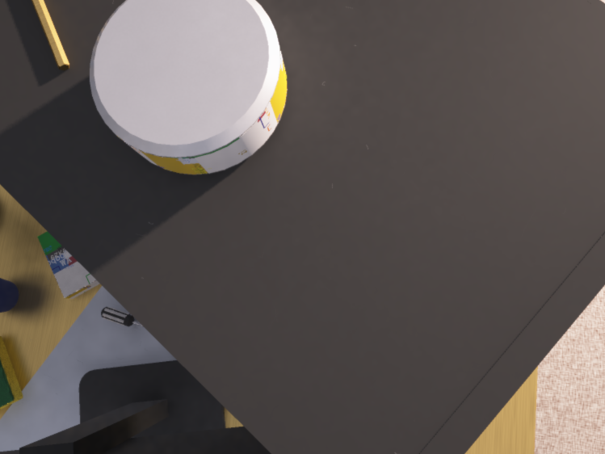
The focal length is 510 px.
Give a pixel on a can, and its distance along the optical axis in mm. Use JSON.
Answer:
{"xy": [190, 76], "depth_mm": 217}

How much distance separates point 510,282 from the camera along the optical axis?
22.6cm

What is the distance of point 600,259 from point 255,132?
0.160 metres

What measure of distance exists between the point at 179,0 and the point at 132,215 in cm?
10.0

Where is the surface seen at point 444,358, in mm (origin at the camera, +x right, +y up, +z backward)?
(62, -57, -222)

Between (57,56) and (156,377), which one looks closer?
(57,56)

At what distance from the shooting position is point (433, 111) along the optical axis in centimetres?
24.2

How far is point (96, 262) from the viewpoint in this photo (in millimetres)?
243

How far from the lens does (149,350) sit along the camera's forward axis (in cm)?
78.7

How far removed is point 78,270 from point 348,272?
2.199 feet

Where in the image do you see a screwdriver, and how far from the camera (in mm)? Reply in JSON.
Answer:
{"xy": [118, 317], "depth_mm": 782}

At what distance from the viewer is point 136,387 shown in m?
0.769

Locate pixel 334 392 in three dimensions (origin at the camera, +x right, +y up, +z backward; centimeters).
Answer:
(1.4, -7.2, -22.4)

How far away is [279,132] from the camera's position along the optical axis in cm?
24.6

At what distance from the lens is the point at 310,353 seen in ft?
0.746

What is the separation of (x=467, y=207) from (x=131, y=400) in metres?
0.683

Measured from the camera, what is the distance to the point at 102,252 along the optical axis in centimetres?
24.3
